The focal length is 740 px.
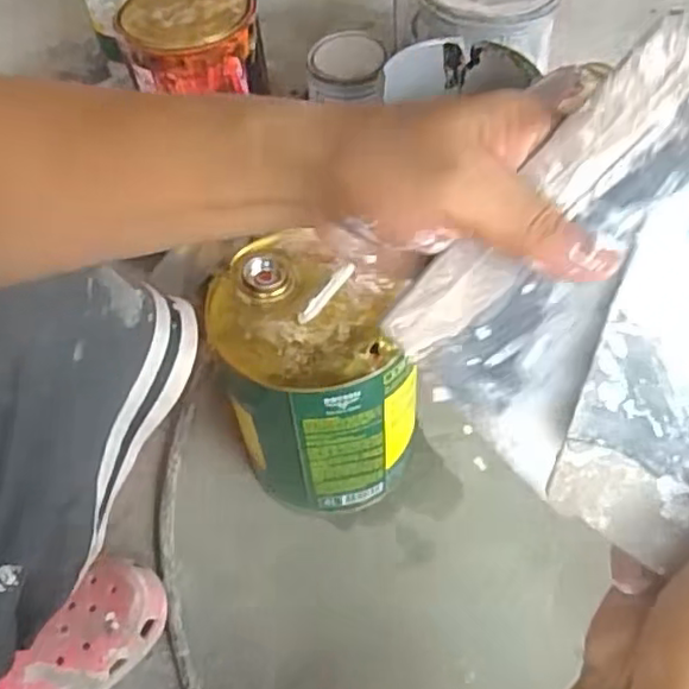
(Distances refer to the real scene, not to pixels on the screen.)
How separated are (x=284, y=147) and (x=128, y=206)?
2.80 inches

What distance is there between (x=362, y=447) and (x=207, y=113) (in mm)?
392

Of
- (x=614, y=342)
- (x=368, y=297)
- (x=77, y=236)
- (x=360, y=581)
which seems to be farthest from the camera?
(x=360, y=581)

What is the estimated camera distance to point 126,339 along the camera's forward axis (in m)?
0.381

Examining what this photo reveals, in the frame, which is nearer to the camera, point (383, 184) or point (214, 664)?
point (383, 184)

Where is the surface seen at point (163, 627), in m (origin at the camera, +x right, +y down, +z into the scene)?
(-0.152, 0.238, 0.622)

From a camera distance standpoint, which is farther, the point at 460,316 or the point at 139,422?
the point at 139,422

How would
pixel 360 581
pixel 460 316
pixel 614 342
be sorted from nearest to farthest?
pixel 614 342 → pixel 460 316 → pixel 360 581

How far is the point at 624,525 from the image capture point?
0.228m

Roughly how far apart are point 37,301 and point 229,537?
39.3 centimetres

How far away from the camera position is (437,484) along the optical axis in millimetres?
715

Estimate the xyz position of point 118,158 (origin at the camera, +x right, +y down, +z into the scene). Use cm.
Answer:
(-8.6, -7.1, 28.3)

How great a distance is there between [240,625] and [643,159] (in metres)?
0.534

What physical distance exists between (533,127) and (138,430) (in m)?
0.282

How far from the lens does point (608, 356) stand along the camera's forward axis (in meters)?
0.235

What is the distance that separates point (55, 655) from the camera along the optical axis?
0.580 meters

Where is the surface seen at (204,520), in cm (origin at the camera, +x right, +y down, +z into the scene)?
(-13.1, 16.5, 69.4)

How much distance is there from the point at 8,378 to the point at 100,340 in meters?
0.046

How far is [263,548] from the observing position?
2.222ft

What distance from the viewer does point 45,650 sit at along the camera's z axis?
581 mm

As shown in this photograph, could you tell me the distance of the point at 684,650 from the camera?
206 mm

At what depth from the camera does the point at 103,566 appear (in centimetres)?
61.5

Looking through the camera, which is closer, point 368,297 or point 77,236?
point 77,236
